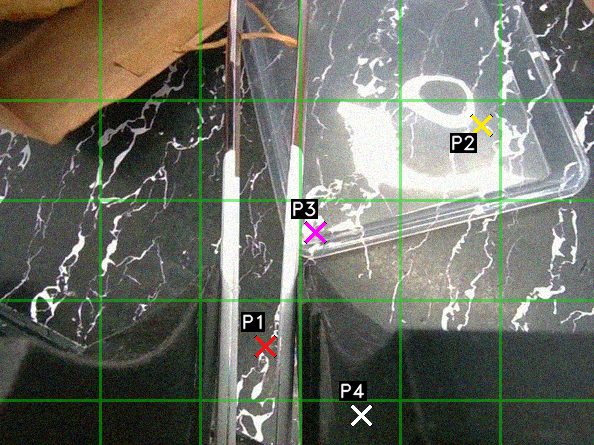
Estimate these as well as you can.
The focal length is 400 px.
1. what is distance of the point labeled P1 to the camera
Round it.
About 13 inches.
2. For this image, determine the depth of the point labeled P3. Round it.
About 14 inches from the camera.
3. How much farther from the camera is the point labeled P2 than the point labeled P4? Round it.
Just about 12 inches.
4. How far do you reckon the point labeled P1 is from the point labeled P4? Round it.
12 inches or so.
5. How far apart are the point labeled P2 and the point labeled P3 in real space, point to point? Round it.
7 inches
